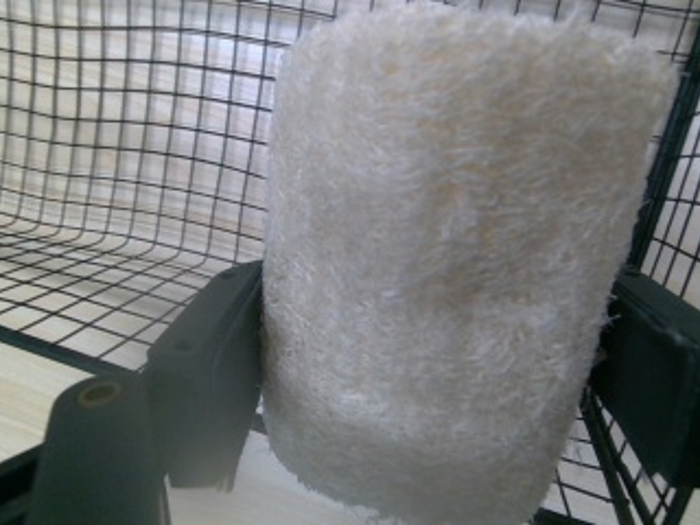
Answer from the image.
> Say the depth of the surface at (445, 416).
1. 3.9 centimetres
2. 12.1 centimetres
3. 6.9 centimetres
3
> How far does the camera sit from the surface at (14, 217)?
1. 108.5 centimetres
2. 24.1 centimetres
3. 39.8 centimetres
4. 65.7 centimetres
2
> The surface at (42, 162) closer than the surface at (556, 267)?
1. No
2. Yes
1
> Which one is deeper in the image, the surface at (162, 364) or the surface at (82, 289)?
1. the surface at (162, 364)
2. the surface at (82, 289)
2
